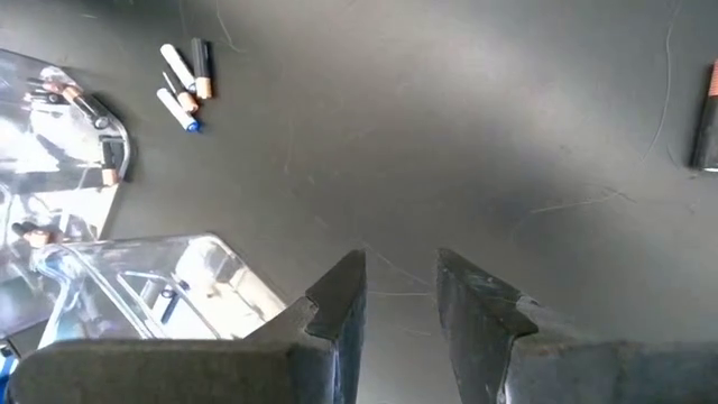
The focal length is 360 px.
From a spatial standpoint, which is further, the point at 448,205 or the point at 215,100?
the point at 215,100

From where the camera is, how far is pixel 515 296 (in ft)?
0.245

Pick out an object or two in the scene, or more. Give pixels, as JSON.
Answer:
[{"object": "dark battery", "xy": [703, 132]}]

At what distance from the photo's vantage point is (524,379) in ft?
0.184

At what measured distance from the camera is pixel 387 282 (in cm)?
24.3

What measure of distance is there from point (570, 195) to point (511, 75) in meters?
0.072

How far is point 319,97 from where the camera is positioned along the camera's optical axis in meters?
0.246

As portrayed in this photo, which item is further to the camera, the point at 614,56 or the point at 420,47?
the point at 420,47

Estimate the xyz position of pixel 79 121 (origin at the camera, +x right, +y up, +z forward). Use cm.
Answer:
(-27.4, 7.9, 34.8)

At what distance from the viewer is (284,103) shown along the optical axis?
0.257 m

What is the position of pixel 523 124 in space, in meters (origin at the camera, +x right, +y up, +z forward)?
(0.088, 0.043, 0.198)

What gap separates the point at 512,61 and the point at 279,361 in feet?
0.676

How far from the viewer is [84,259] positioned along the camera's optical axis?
201 millimetres

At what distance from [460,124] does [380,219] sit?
0.077 metres

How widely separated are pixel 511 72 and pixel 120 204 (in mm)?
349

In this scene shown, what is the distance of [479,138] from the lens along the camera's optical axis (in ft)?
0.684

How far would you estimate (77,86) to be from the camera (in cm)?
34.2

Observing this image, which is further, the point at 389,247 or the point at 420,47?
the point at 389,247
